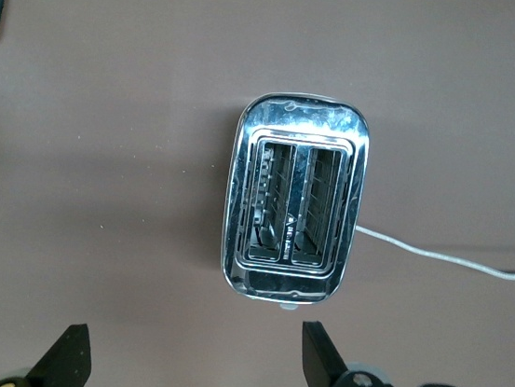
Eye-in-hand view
Operator: How broad is the toaster (centimetres)? Roughly is fine. Reply in plain English.
Robot: roughly 16 cm
Operator: please estimate depth for the toaster
[centimetres] Roughly is fine. Reply in plain English.
Robot: The camera is 42 cm from the toaster.
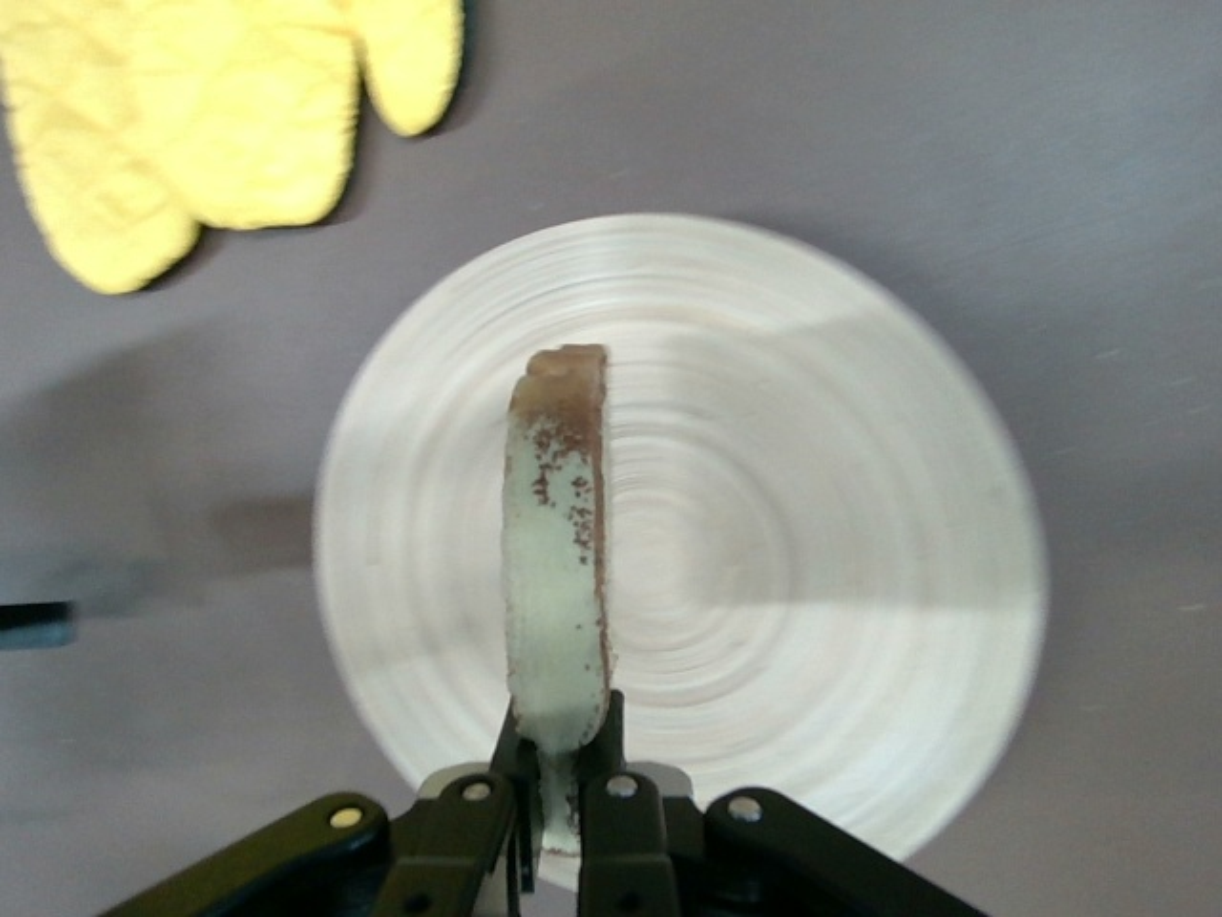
Operator: please estimate depth for the toast
[centimetres] Roughly is fine. Reply in plain English.
Robot: The camera is 12 cm from the toast.
